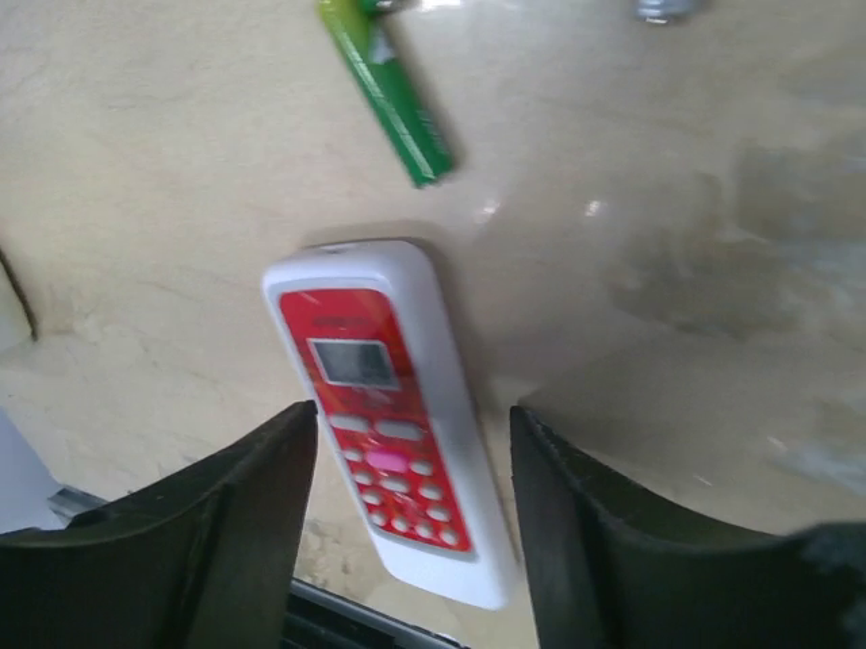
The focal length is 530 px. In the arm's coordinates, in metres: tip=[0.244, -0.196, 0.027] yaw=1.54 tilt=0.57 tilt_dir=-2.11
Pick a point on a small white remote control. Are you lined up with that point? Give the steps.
Small white remote control: at (356, 307)
Where the gripper would land: (412, 415)
Error right in the picture ≈ -0.016 m
Error up in the picture ≈ 0.031 m
Picture right, in the arm's axes = (cos(yaw), sin(yaw)) = (cos(1.54), sin(1.54)) = (0.031, 1.000)
Picture up, in the arm's axes = (-sin(yaw), cos(yaw)) = (-1.000, 0.031)
Move = error right * picture right + error up * picture up = -0.016 * (0.031, 1.000) + 0.031 * (-1.000, 0.031) = (-0.031, -0.015) m
Goal = tip + move = (0.244, -0.196) + (-0.031, -0.015) = (0.213, -0.211) m
Length of the move = sqrt((-0.031)^2 + (-0.015)^2) = 0.034 m
Lined up (within 0.02 m)? 0.034 >= 0.02, so no
